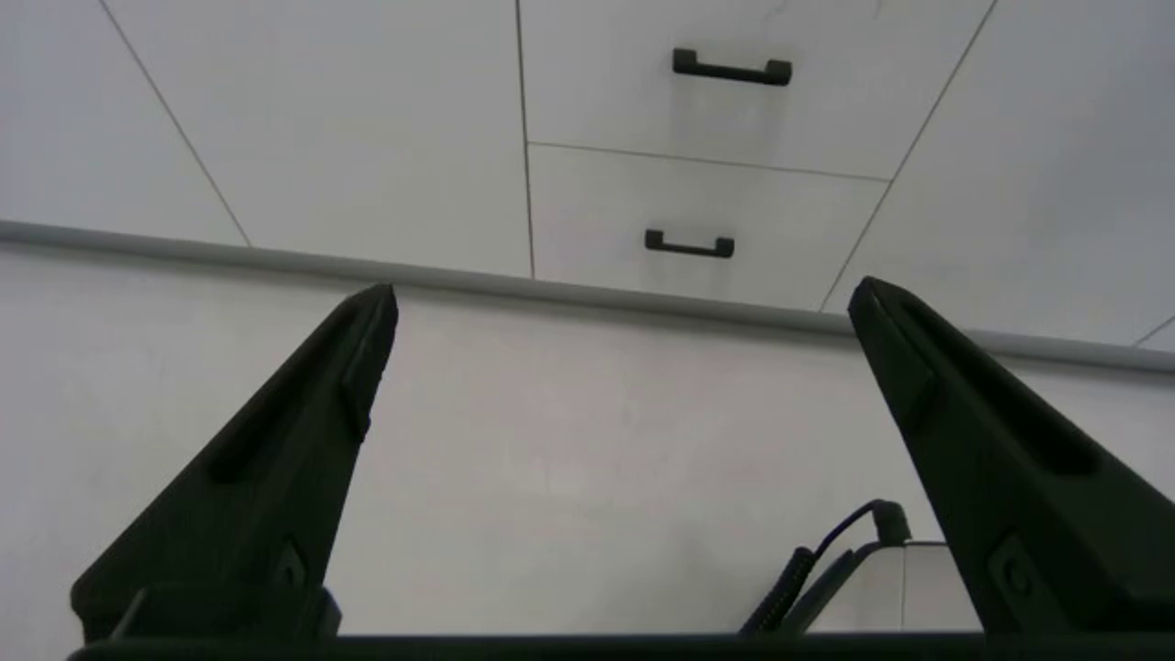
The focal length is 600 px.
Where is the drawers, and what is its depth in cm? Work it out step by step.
Pixel: (707, 202)
Edge pixels: (534, 212), (849, 246)
Size in pixels = √((849 − 534)² + (246 − 212)²) = 317 px
True size ≈ 34.7 cm
Distance = focal length × true size ÷ size in pixels = 600 × 34.7 ÷ 317 = 65.7 cm
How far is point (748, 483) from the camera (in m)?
0.711
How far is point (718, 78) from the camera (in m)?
0.501
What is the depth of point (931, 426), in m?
0.103
